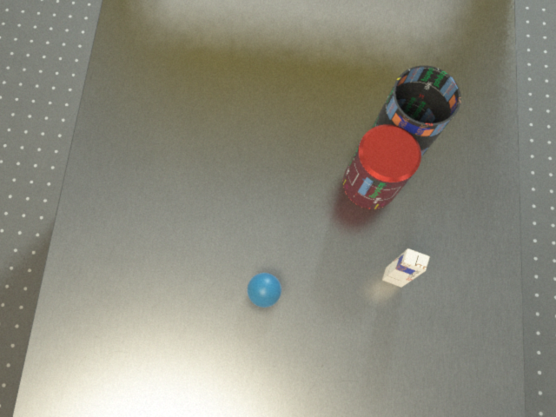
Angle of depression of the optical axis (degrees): 71
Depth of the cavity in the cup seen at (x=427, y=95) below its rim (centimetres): 11.7
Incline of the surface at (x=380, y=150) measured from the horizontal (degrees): 0
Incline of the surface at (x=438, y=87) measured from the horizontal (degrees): 90
